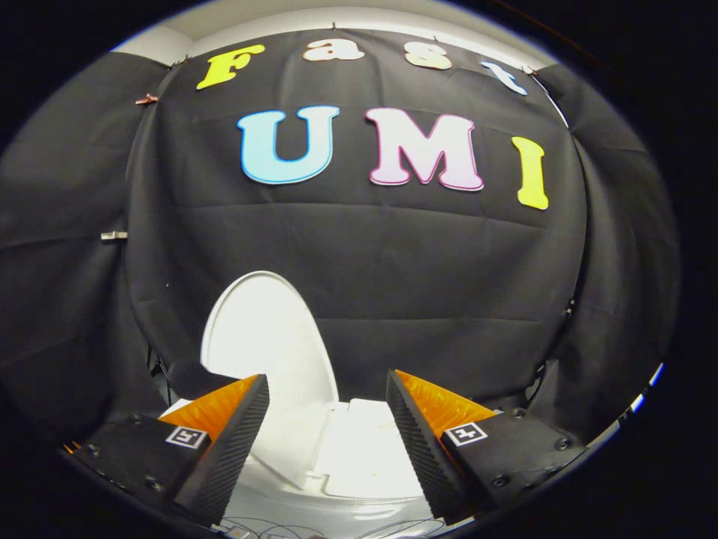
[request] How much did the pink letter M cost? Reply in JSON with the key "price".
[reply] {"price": "can't tell from the photo"}
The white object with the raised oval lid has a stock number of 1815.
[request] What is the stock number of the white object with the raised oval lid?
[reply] Its stock number is 1815.
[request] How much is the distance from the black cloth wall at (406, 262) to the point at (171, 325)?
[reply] Straight line: 99.2 centimeters.
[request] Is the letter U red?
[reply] No, it's light blue.
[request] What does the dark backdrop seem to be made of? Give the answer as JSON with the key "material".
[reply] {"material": "fabric"}
